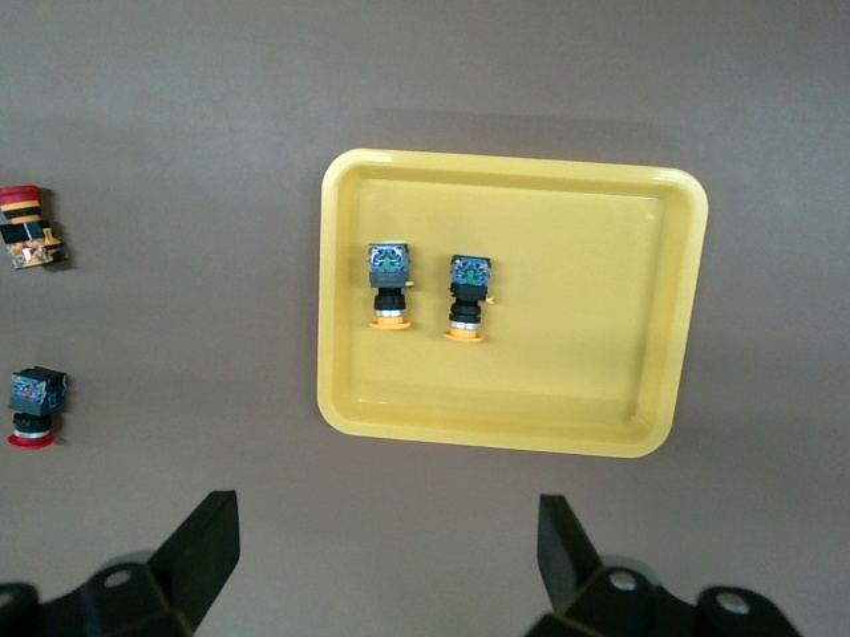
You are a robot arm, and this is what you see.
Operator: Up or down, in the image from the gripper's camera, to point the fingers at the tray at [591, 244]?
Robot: In the picture, up.
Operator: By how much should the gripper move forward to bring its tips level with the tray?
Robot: Close to 320 mm.
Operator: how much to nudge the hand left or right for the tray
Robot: Close to 164 mm right.
